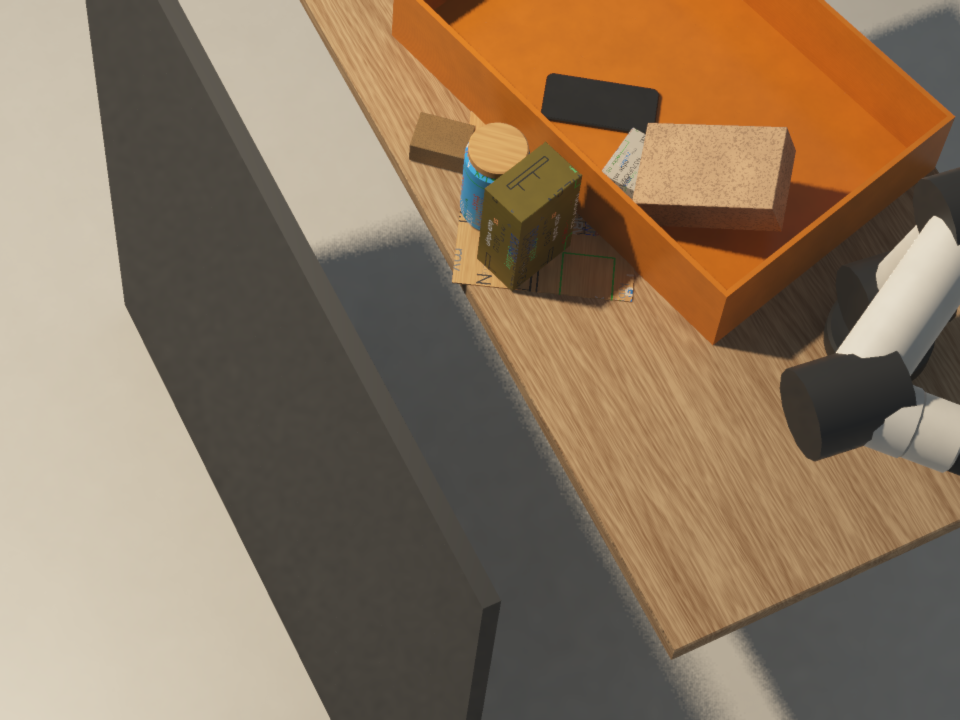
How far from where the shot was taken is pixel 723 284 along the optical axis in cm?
320.1

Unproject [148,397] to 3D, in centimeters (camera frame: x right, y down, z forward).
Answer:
(-49.5, 5.6, 384.9)

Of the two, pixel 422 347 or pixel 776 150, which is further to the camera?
pixel 422 347

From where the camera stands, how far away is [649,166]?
317.1 centimetres

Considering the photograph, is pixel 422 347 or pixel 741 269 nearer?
pixel 741 269

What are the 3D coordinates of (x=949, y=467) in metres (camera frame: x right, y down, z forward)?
(0.491, 0.112, 2.697)

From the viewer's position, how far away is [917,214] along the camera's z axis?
2.797 m

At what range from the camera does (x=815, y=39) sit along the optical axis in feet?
10.917

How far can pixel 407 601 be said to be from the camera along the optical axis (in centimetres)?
282.4

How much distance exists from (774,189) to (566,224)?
0.840ft

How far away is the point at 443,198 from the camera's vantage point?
10.628 ft

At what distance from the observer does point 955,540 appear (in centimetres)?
381.5

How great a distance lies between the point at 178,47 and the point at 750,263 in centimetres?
80.8

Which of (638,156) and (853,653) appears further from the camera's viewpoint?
(853,653)

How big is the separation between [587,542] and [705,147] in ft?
2.699

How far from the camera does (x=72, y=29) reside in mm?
4152

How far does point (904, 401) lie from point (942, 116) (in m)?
0.648

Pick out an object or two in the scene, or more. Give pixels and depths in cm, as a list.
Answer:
- box (440, 142): 323.4 cm
